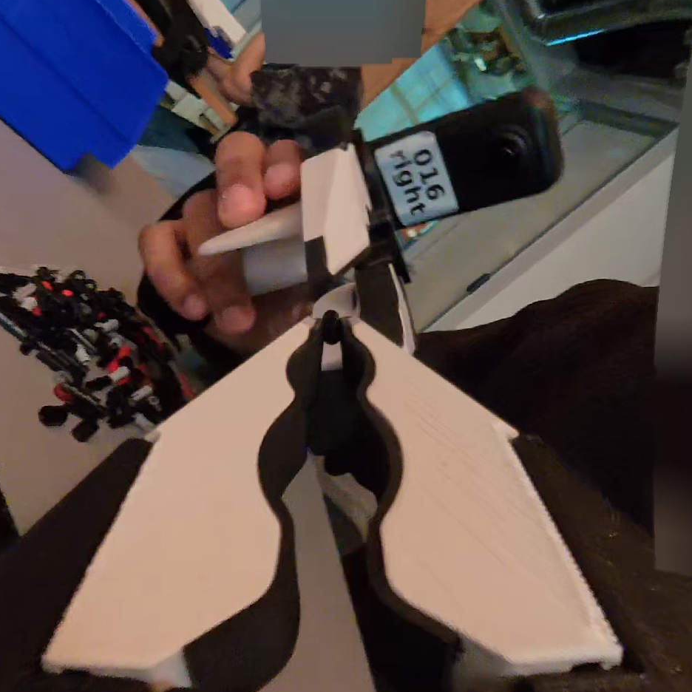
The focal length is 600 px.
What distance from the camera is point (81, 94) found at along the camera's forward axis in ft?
1.34

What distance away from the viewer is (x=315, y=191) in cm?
17.7

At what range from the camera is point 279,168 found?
0.784 feet

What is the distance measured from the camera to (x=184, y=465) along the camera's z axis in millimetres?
88

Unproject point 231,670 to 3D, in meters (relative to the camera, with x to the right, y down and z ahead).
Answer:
(-0.013, 0.038, 0.066)

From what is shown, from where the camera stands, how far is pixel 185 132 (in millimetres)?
2410

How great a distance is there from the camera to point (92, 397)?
0.25 m

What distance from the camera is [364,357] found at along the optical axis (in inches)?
4.71

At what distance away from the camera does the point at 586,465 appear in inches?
12.60

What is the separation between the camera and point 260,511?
80mm
